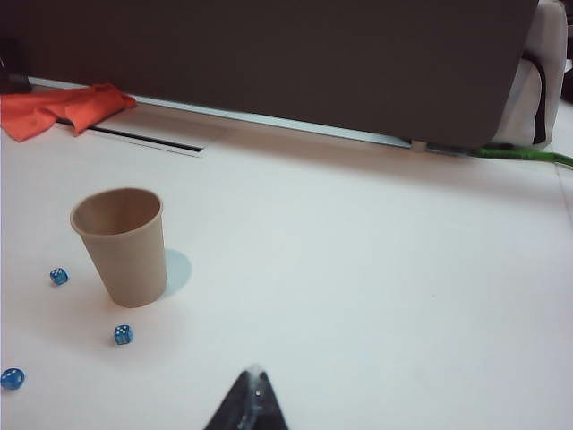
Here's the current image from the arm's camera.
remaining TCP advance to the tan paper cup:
10 inches
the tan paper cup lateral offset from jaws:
Left: 6 inches
